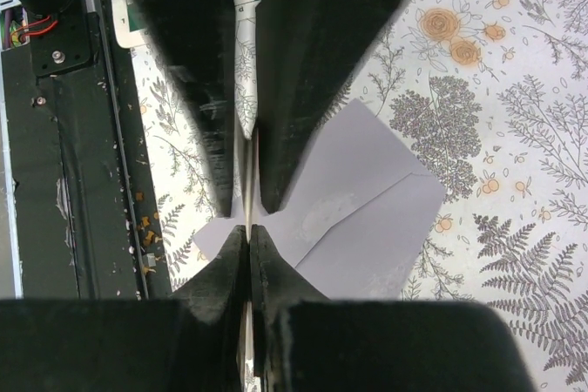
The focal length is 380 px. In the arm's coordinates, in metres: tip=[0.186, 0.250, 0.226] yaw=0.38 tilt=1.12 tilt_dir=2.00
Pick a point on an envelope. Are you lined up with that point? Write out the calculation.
Envelope: at (349, 228)
Spot straight below the gripper: (277, 261)
Offset right in the picture ≈ 0.070 m
Offset up in the picture ≈ 0.030 m
Picture right, in the arm's axes = (cos(yaw), sin(yaw)) = (cos(0.38), sin(0.38)) = (0.929, 0.371)
Picture up, in the arm's axes = (-sin(yaw), cos(yaw)) = (-0.371, 0.929)
Move = offset right × picture right + offset up × picture up = 0.070 × (0.929, 0.371) + 0.030 × (-0.371, 0.929) = (0.054, 0.054) m
New position = tip + move = (0.186, 0.250) + (0.054, 0.054) = (0.240, 0.304) m
Length of the move = √(0.054² + 0.054²) = 0.076 m
Lined up (within 0.02 m)? 0.076 ≥ 0.02, so no
